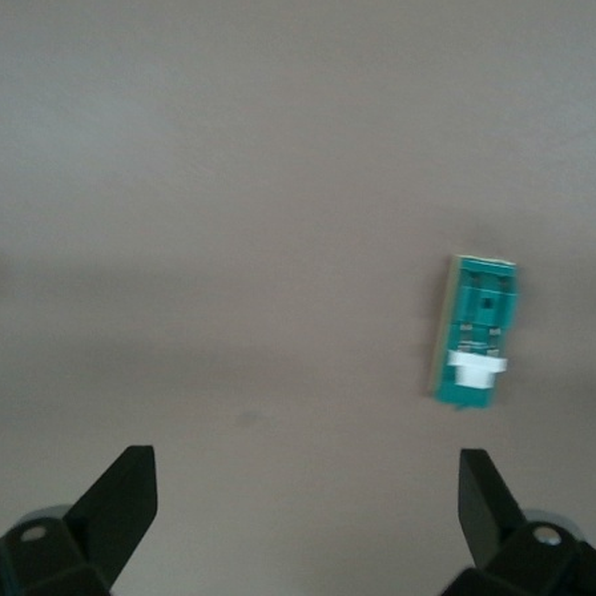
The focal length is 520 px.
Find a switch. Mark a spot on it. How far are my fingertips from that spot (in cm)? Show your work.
Where the fingertips would meet: at (307, 477), depth ≈ 16.4 cm
Switch: at (474, 331), depth ≈ 39.7 cm
Ahead = object depth − fingertip depth = 39.7 − 16.4 = 23.3 cm
Right of the fingertips ≈ 11.4 cm
Down from the fingertips ≈ -2.4 cm
Straight-line distance = √(ahead² + right² + down²) = √(23.3² + 11.4² + (-2.4)²) = 26.1 cm
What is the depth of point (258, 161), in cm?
42.9
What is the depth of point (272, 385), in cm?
46.0
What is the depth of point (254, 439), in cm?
46.9
